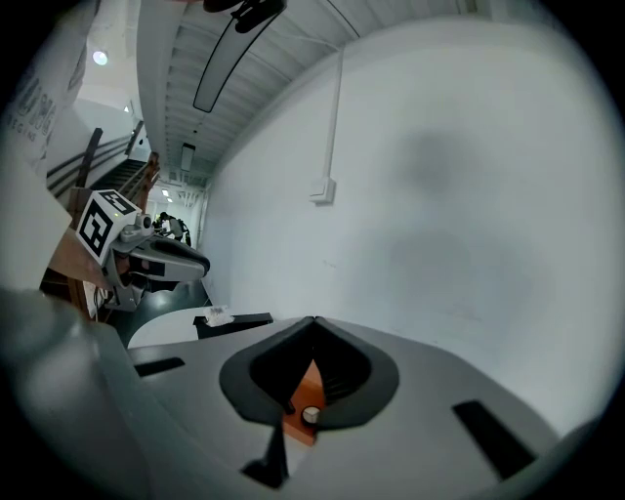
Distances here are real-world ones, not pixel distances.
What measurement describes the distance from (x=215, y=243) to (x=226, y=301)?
0.811 m

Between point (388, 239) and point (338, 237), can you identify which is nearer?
point (388, 239)

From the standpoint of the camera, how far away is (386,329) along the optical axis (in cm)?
36.1

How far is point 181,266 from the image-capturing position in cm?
14.4

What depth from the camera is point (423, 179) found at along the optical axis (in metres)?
0.319

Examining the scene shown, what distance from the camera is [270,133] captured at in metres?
0.930

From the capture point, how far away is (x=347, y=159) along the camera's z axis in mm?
481

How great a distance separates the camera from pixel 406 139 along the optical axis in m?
0.341

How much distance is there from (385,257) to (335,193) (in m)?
0.279

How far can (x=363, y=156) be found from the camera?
1.434 feet

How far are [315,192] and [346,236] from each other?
193mm

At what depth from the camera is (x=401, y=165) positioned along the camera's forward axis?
35.6cm

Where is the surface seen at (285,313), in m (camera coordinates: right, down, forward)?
(-0.130, 0.304, 0.652)

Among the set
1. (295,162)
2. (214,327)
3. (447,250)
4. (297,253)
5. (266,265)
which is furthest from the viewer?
(266,265)

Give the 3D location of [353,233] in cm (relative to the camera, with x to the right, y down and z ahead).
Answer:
(12.4, -4.7, 45.6)

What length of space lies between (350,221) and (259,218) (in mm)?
623

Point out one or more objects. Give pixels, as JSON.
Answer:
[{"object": "jar", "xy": [311, 415]}]

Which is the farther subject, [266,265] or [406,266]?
[266,265]
